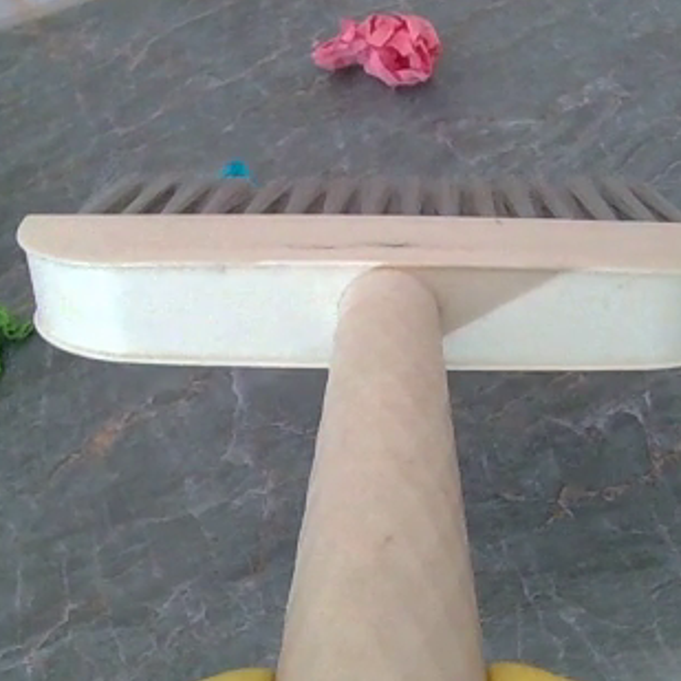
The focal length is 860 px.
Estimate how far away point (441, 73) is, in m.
0.41
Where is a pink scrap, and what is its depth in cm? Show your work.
Pixel: (393, 47)
Edges: (376, 14), (376, 78)
Apparent span = 78 − 14 = 64 px
True span ≈ 2.9 cm
Distance from the camera = focal length × true span ÷ apparent span = 860 × 2.9 ÷ 64 = 39.0 cm
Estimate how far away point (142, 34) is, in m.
0.52
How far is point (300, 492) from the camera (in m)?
0.31
